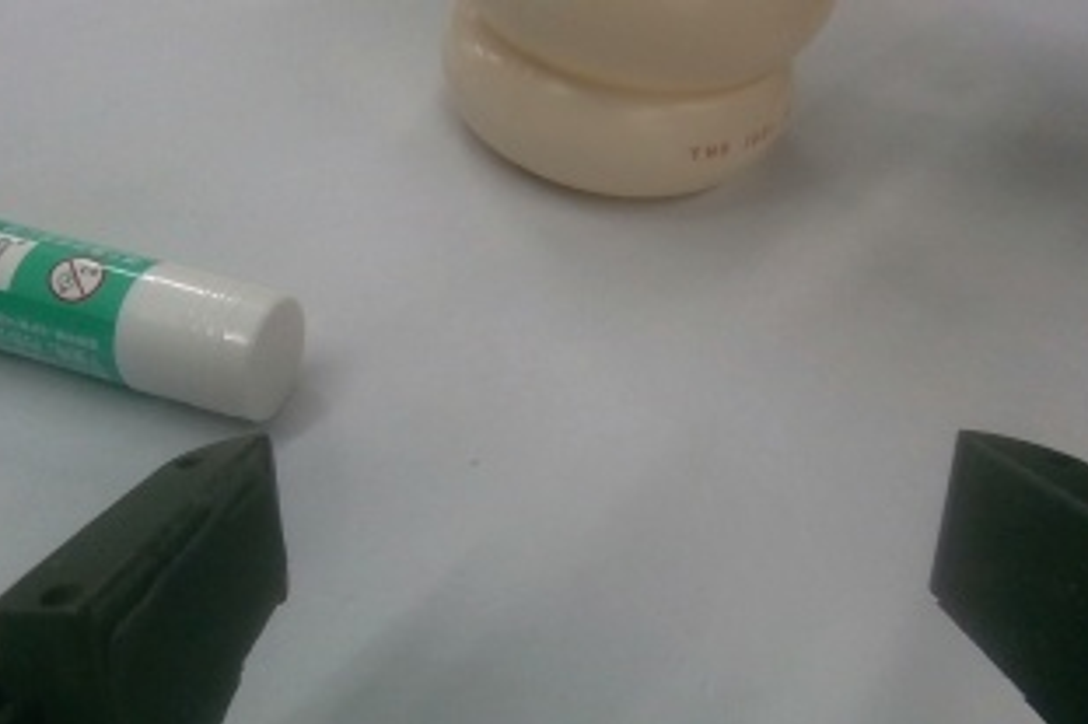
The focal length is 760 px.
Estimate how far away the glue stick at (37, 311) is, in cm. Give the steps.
Actual span ≈ 2.3 cm
Opposite edges: (25, 356), (58, 238)
Span in the image = √((58 - 25)² + (356 - 238)²) = 123 px
Depth = focal length × actual span / span in the image = 760 × 2.3 / 123 = 14.2 cm
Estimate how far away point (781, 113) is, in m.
0.206
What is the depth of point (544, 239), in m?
0.196
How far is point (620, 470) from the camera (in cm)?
15.6
